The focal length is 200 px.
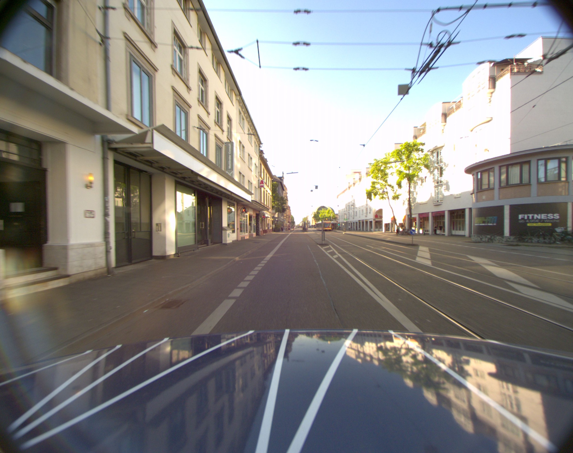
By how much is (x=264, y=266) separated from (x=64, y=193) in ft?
20.7

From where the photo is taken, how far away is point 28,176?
4.51 metres

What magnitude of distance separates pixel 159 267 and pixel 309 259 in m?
8.87

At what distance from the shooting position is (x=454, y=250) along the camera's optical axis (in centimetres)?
2203

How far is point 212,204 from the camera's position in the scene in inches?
704

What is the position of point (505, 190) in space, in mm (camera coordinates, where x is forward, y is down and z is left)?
(15397, -2896, -16670)

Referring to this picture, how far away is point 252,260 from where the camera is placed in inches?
403

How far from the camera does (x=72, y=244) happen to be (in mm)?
4969

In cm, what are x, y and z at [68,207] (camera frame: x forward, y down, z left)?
(488, -52, 532)

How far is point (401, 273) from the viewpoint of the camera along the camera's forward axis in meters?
9.77

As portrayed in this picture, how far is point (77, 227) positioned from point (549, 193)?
2543cm

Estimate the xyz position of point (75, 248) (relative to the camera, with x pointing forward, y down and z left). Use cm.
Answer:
(505, 48, 531)

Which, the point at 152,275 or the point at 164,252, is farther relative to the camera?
the point at 164,252

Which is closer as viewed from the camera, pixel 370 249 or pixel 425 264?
pixel 425 264

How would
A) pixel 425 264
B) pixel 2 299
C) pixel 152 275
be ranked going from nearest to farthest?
1. pixel 2 299
2. pixel 152 275
3. pixel 425 264

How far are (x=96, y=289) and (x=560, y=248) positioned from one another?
22995 millimetres

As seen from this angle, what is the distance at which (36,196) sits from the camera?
4679 millimetres

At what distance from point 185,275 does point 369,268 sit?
29.1 ft

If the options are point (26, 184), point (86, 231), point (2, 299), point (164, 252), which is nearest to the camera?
point (2, 299)

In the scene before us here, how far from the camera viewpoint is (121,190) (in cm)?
705

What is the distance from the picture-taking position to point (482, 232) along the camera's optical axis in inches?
657

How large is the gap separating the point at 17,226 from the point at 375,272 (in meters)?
12.0

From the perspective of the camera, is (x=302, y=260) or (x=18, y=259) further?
(x=302, y=260)
